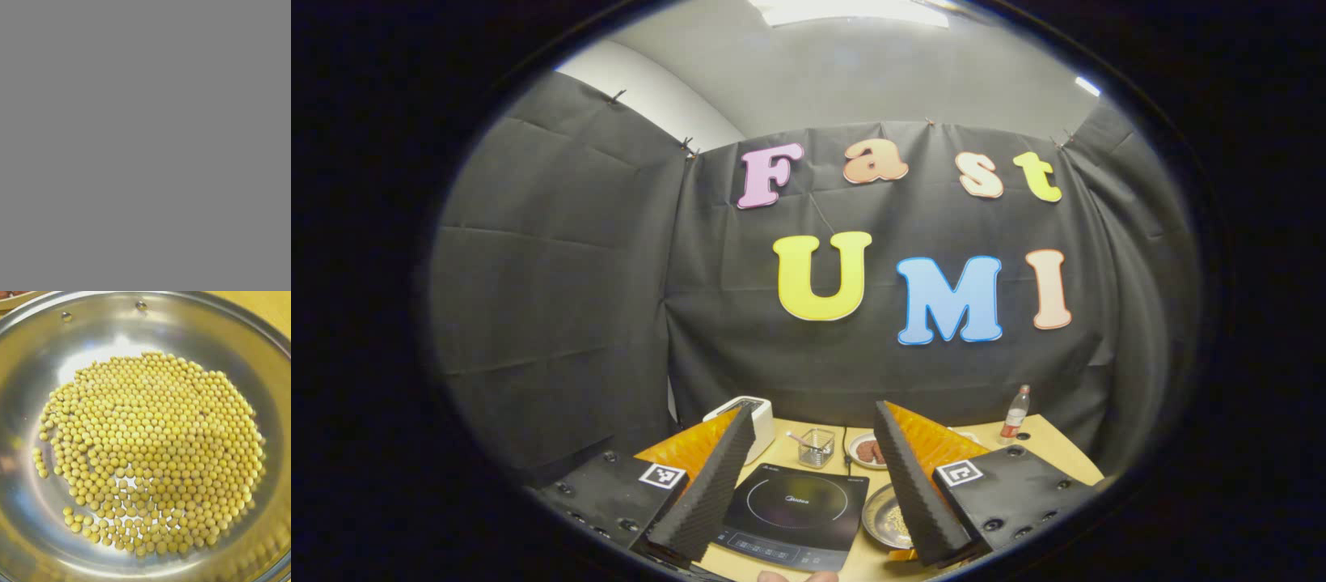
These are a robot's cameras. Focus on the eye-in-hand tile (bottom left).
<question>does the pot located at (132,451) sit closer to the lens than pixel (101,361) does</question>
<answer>Yes.</answer>
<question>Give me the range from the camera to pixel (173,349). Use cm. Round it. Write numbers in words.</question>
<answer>Twenty-six centimetres.</answer>
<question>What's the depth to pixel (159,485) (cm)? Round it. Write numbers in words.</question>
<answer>Twenty centimetres.</answer>
